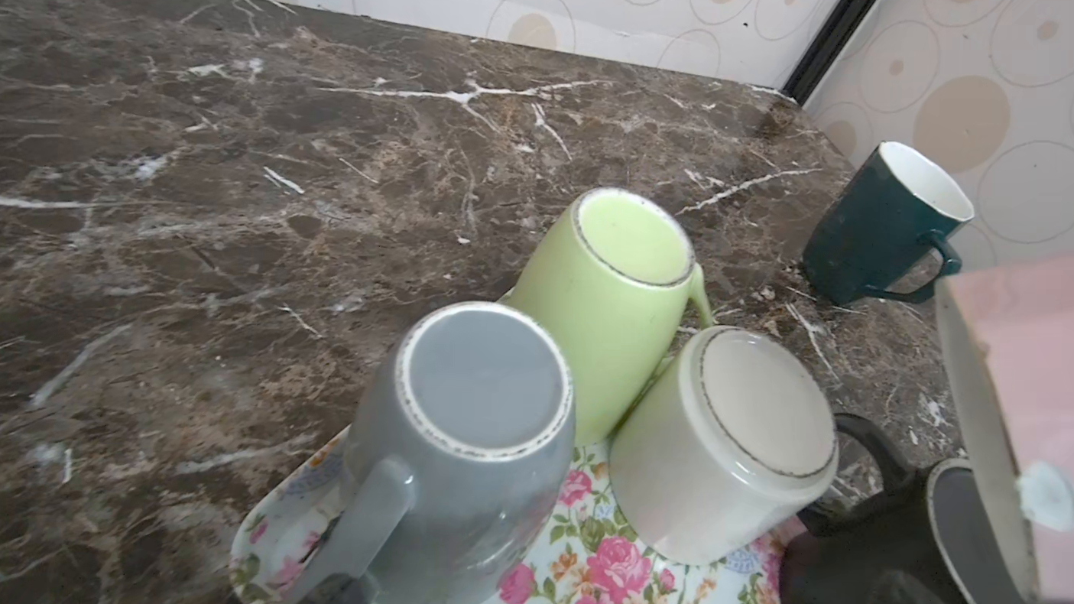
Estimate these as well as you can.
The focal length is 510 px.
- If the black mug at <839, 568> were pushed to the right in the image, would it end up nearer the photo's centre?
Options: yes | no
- no
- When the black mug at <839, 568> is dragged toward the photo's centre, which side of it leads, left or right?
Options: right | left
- left
